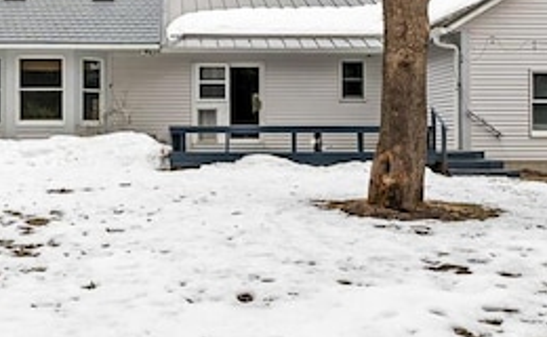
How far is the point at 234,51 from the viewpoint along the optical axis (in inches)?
621

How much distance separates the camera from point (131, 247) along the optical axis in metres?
5.87

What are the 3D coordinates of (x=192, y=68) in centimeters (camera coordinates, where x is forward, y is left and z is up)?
(1630, 202, 247)

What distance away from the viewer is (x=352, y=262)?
5.49m

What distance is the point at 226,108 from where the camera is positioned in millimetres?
16567

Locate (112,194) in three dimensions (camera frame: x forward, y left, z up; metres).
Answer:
(8.96, 2.20, -0.35)

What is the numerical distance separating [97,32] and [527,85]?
957cm

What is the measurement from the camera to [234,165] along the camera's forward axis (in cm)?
1227

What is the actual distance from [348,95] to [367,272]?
39.9 ft

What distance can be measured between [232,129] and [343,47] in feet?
14.8

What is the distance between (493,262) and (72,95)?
471 inches

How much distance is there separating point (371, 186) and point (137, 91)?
9.28m

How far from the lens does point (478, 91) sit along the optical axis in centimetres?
1482

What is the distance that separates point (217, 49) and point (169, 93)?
1.77 metres

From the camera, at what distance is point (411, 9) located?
314 inches

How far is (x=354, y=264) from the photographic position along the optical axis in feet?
17.8

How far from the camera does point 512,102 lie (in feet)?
49.3

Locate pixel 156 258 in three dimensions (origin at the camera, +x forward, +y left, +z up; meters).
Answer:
(5.48, 0.97, -0.72)
